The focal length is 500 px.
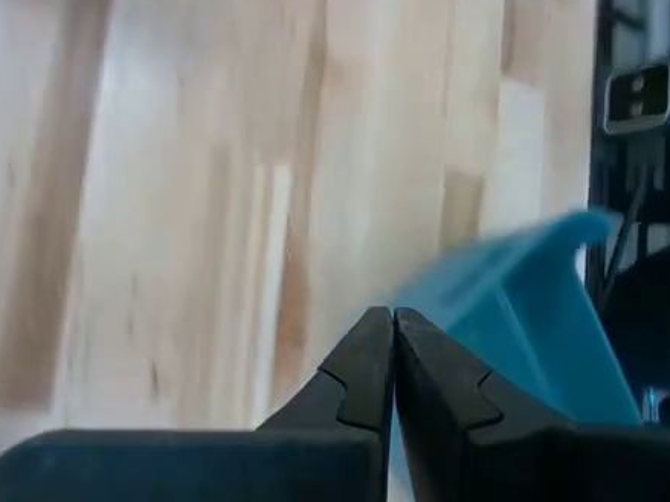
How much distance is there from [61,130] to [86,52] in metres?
0.034

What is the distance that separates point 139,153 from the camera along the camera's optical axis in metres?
0.207

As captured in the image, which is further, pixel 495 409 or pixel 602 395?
pixel 602 395

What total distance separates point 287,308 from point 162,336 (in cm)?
5.7

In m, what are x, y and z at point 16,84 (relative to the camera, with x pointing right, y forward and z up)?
(-0.120, 0.188, 0.063)

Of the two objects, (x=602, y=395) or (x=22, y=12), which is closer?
(x=22, y=12)

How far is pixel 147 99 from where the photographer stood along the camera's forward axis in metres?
0.209

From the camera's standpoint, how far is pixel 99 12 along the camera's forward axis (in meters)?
0.202

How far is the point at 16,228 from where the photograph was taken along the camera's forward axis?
0.186 meters

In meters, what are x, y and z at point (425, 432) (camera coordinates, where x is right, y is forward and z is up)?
(0.014, 0.076, -0.028)

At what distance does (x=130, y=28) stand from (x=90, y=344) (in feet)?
0.428

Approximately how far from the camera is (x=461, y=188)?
11.35 inches

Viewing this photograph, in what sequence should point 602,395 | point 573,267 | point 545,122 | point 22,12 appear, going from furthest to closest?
point 545,122, point 602,395, point 573,267, point 22,12

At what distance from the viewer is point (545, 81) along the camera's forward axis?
1.071 feet

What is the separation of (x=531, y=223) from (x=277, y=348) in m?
0.186

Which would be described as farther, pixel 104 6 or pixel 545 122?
pixel 545 122

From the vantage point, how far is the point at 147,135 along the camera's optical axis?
20.9 centimetres

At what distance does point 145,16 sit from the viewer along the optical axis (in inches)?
8.27

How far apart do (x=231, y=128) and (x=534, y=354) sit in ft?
0.720

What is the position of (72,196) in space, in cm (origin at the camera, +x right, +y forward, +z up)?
(-10.2, 19.5, 2.2)

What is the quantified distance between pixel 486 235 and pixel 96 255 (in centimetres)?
21.0

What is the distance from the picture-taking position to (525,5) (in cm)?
32.0

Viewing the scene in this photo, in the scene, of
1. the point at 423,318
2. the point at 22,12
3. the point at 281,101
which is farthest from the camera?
the point at 281,101
